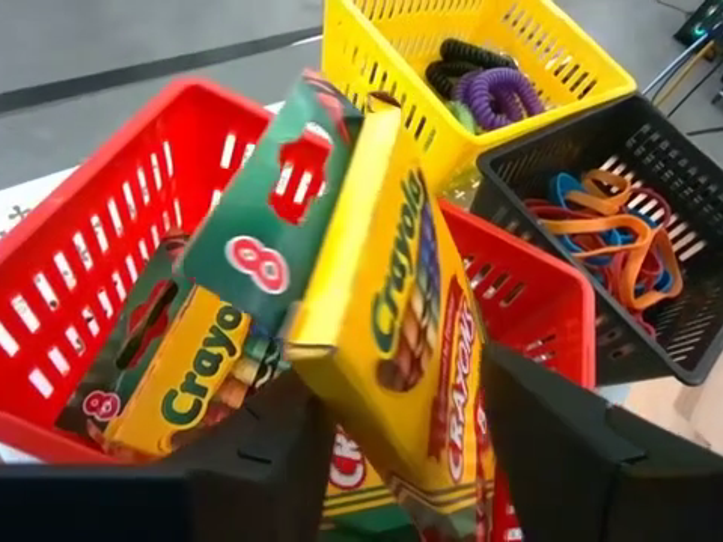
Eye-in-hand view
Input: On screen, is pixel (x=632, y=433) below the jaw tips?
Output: yes
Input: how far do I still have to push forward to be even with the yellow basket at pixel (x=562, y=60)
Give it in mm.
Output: approximately 235 millimetres
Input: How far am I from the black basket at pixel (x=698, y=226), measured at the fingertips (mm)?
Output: approximately 259 millimetres
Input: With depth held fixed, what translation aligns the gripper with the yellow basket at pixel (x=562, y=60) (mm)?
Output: 110 millimetres right; 78 millimetres up
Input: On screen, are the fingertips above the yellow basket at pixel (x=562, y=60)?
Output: no
